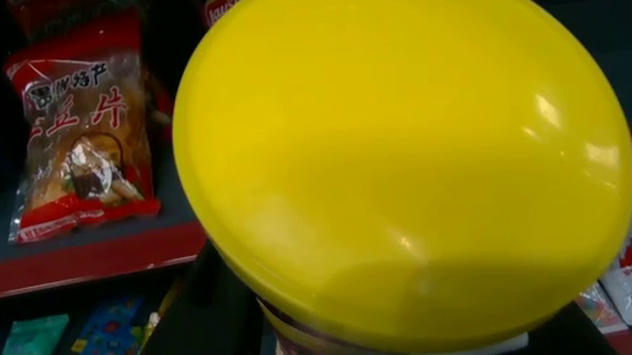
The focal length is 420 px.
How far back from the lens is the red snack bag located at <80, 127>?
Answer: 0.444 metres.
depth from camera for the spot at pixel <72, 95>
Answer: 0.467 metres.
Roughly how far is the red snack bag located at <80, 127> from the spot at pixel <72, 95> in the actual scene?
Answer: 0.049 metres.
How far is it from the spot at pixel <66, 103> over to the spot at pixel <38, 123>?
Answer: 0.042 metres.
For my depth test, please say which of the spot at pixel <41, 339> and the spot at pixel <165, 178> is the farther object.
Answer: The spot at pixel <41, 339>.
